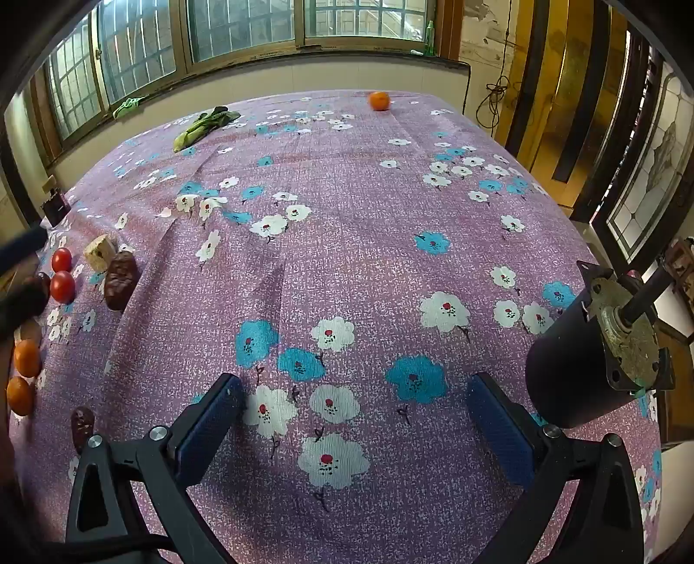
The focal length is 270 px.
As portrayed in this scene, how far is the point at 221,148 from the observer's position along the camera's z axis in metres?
0.283

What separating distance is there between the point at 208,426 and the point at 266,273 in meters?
0.092

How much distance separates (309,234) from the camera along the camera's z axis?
0.562 ft

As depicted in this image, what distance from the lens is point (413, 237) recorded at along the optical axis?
0.559 ft

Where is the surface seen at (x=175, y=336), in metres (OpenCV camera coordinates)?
(-0.101, 0.021, 0.126)

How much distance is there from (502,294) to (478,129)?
334mm

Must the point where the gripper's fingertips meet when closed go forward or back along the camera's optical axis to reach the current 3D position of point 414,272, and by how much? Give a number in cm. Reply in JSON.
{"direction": "forward", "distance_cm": 2.3}

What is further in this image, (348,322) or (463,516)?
(348,322)

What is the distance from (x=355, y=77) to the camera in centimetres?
89.4

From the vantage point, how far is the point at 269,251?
0.525 ft

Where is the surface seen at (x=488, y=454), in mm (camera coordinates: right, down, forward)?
(59, 68, 92)

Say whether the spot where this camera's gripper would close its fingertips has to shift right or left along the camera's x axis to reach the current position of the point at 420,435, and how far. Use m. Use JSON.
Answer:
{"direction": "right", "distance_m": 0.027}

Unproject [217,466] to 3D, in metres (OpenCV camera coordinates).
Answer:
(-0.059, 0.072, 0.088)

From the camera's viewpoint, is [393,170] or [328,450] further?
[393,170]

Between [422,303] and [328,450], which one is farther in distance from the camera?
[422,303]

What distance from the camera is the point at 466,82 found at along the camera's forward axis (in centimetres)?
87.6

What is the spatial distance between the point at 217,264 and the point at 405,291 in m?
0.115

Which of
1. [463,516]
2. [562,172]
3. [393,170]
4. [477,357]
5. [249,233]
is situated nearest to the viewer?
[463,516]

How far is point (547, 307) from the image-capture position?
13.8cm

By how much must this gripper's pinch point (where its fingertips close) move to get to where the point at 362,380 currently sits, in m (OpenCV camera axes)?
(0.003, 0.000, -0.014)

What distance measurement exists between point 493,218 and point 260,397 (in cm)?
20.4

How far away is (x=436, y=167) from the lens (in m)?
0.234

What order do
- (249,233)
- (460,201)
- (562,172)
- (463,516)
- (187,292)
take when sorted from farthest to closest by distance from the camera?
(562,172) → (460,201) → (249,233) → (187,292) → (463,516)

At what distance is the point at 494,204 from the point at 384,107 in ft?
0.970

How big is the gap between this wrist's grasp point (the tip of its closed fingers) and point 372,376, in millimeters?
15

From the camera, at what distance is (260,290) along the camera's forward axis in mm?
137

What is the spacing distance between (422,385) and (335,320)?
5.3cm
